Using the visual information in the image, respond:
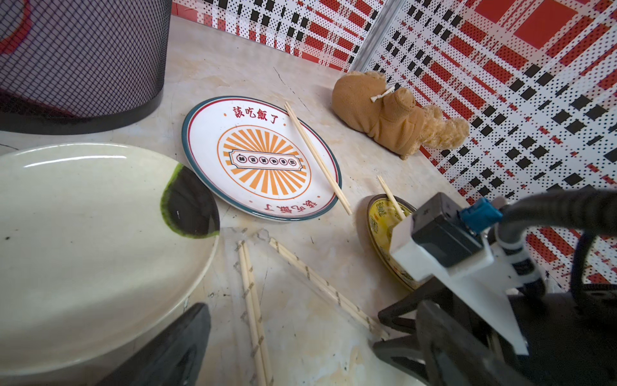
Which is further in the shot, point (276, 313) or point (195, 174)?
point (195, 174)

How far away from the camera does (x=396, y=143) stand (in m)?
0.47

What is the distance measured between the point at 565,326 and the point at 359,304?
0.14m

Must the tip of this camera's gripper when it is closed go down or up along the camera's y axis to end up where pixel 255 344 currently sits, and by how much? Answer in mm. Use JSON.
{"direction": "down", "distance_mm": 55}

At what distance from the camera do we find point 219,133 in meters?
0.27

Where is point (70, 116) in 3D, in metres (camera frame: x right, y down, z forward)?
(-0.209, -0.060, 0.187)

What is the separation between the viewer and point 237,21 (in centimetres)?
53.6

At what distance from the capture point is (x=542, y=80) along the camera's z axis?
1.603 feet

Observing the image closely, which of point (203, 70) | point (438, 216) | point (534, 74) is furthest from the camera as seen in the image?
point (534, 74)

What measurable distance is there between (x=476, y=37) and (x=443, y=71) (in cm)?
9.4

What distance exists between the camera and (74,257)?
0.461 feet

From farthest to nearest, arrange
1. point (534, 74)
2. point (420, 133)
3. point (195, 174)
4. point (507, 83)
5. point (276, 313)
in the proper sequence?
point (507, 83) > point (534, 74) > point (420, 133) > point (195, 174) > point (276, 313)

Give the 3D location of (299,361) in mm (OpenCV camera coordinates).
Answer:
(-9, 124, 168)

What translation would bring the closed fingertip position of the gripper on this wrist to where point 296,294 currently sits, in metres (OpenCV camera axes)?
(-0.014, 0.039, 0.104)

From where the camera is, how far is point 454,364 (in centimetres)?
7.1

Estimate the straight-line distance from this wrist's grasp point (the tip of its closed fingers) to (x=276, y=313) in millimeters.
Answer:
102

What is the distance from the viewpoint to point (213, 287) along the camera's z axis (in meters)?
0.17

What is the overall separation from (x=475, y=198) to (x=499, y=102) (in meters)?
0.24

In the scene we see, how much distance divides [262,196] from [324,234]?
85 mm

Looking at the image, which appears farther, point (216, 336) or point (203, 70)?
point (203, 70)

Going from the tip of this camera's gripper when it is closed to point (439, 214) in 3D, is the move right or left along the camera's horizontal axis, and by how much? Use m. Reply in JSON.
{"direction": "right", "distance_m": 0.070}

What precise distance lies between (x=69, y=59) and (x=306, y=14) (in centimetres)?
59.7

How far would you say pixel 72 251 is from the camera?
0.14m

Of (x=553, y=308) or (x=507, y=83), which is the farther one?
(x=507, y=83)

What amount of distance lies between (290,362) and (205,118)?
25.0 centimetres

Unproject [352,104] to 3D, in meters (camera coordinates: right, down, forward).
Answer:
(0.083, -0.165, 0.441)

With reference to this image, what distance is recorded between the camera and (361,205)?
1.091ft
